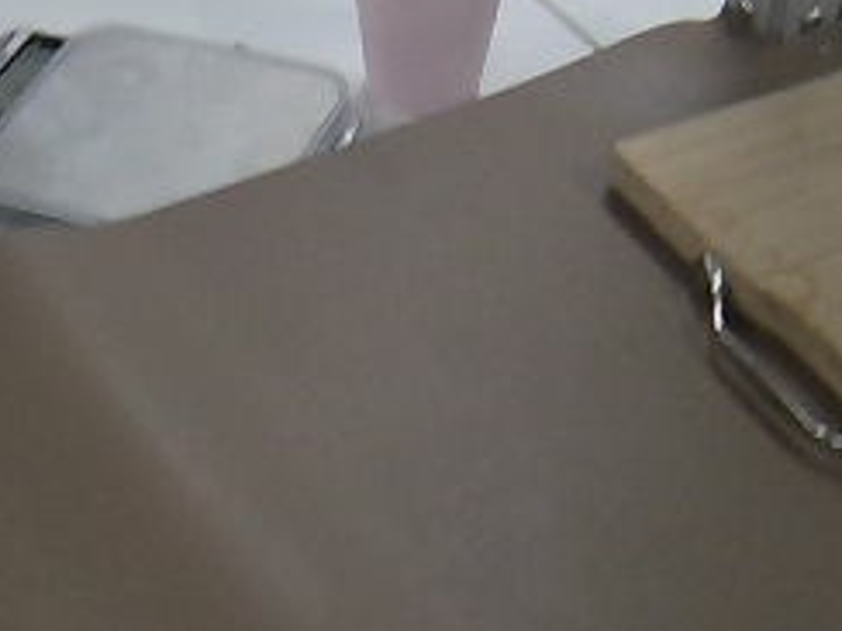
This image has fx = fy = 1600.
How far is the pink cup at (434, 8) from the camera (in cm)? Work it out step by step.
True size ≈ 6.1 cm
Opposite edges: (360, 8), (495, 8)
Size in pixels = 495 − 360 = 135 px
Distance = focal length × true size / size in pixels = 1600 × 6.1 / 135 = 72.3 cm
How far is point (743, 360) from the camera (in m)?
0.52
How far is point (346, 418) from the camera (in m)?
0.52
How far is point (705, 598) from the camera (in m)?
0.47
